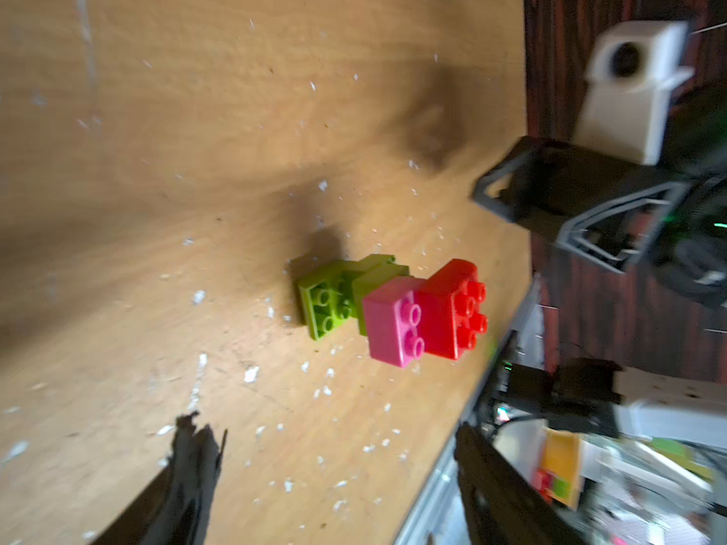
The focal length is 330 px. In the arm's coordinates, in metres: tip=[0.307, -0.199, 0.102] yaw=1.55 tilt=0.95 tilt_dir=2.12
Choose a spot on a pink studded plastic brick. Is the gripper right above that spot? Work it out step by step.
Pink studded plastic brick: at (392, 311)
Going straight down, the gripper lands at: (183, 369)
Gap right in the picture ≈ 0.059 m
Gap up in the picture ≈ 0.026 m
Picture right, in the arm's axes = (cos(yaw), sin(yaw)) = (cos(1.55), sin(1.55)) = (0.021, 1.000)
Picture up, in the arm's axes = (-sin(yaw), cos(yaw)) = (-1.000, 0.021)
Move = gap right × picture right + gap up × picture up = 0.059 × (0.021, 1.000) + 0.026 × (-1.000, 0.021) = (-0.025, 0.060) m
Target = tip + move = (0.307, -0.199) + (-0.025, 0.060) = (0.282, -0.139) m
Distance to move = √((-0.025)² + 0.060²) = 0.065 m
Lined up (within 0.02 m)? 0.065 ≥ 0.02, so no
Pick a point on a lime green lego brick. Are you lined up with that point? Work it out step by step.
Lime green lego brick: at (382, 273)
Going straight down, the gripper lands at: (183, 369)
Gap right in the picture ≈ 0.094 m
Gap up in the picture ≈ 0.040 m
Picture right, in the arm's axes = (cos(yaw), sin(yaw)) = (cos(1.55), sin(1.55)) = (0.021, 1.000)
Picture up, in the arm's axes = (-sin(yaw), cos(yaw)) = (-1.000, 0.021)
Move = gap right × picture right + gap up × picture up = 0.094 × (0.021, 1.000) + 0.040 × (-1.000, 0.021) = (-0.038, 0.095) m
Target = tip + move = (0.307, -0.199) + (-0.038, 0.095) = (0.269, -0.104) m
Distance to move = √((-0.038)² + 0.095²) = 0.102 m
Lined up (within 0.02 m)? 0.102 ≥ 0.02, so no
